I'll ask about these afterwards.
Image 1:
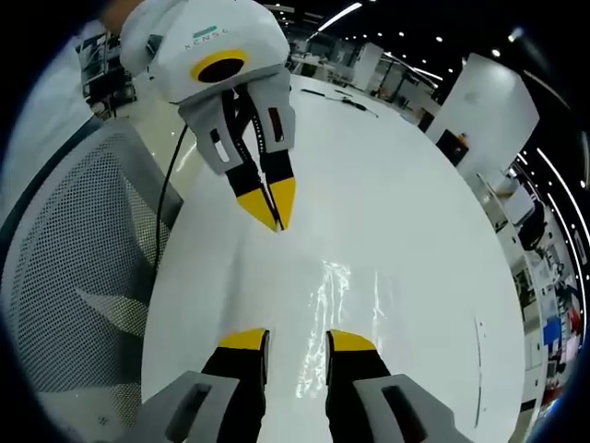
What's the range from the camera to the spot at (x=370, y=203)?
35.6 centimeters

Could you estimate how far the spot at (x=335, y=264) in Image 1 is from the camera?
25.8 centimeters

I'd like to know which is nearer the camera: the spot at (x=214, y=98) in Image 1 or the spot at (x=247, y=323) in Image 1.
the spot at (x=214, y=98) in Image 1

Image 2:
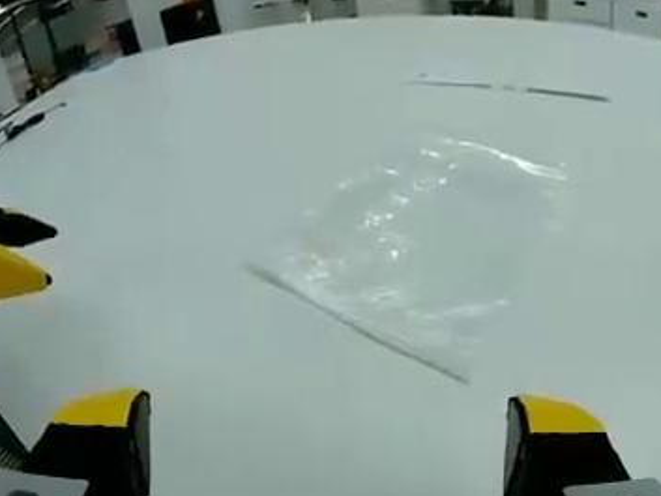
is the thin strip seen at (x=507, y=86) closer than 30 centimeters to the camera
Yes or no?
no

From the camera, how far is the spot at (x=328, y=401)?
19.0 centimeters

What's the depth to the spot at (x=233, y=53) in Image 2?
90.5 centimeters

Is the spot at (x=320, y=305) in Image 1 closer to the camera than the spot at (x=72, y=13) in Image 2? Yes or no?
yes

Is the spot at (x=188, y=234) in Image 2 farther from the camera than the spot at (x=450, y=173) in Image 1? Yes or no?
no

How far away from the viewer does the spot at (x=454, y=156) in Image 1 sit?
154.5 centimeters

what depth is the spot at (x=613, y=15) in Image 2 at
152.4 centimeters

